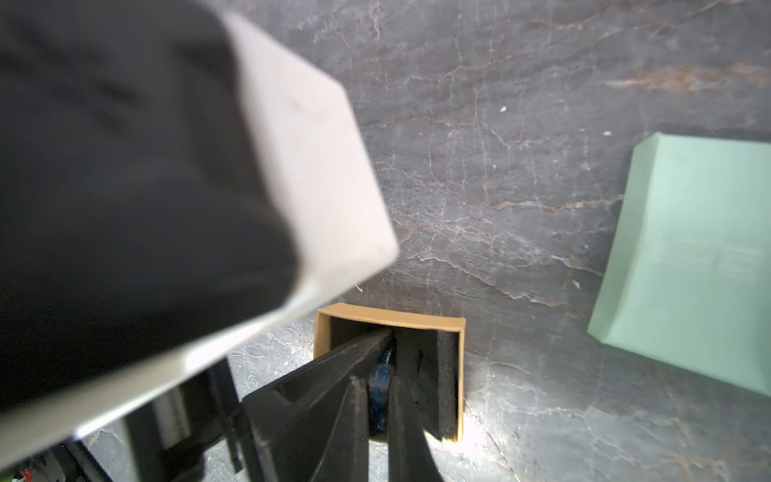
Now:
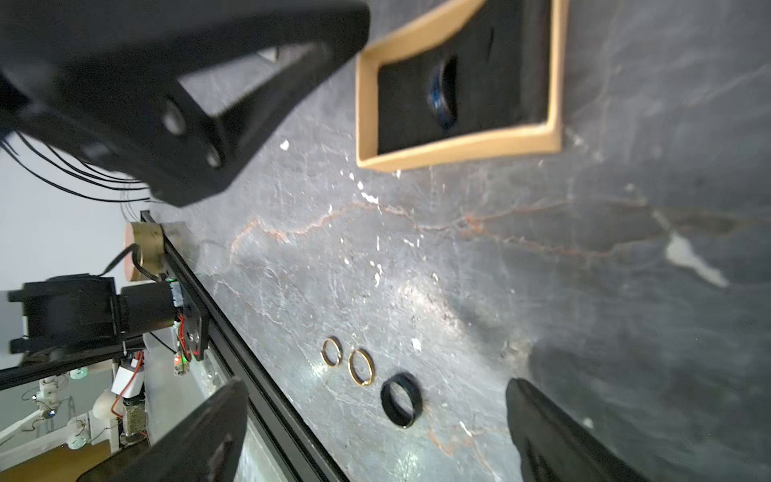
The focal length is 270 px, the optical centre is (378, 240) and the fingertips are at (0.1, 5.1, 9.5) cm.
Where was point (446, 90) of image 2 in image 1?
[387, 376]
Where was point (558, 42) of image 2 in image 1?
[461, 387]
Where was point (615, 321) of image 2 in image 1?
out of view
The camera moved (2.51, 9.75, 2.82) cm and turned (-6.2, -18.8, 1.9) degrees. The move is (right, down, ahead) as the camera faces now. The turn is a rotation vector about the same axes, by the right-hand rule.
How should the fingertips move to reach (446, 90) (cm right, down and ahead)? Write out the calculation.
Match in image 1: (387, 376)
Lens distortion: small, but non-square pixels can throw off triangulation
Depth ≈ 9.7 cm
Right of the camera ≈ 2.5 cm
Down from the camera ≈ -5.0 cm
Offset = (right, down, depth) - fingertips = (2.5, -5.0, 9.7) - (0.1, 5.1, 9.5) = (2.4, -10.1, 0.2) cm
Between the fingers? no
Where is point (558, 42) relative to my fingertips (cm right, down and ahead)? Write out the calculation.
Match in image 1: (461, 387)
Lens distortion: small, but non-square pixels can throw off triangulation
Depth ≈ 7.6 cm
Right of the camera ≈ 5.1 cm
Down from the camera ≈ -5.2 cm
Offset = (right, down, depth) - fingertips = (5.1, -5.2, 7.6) - (0.1, 5.1, 9.5) = (5.0, -10.3, -1.9) cm
Between the fingers? no
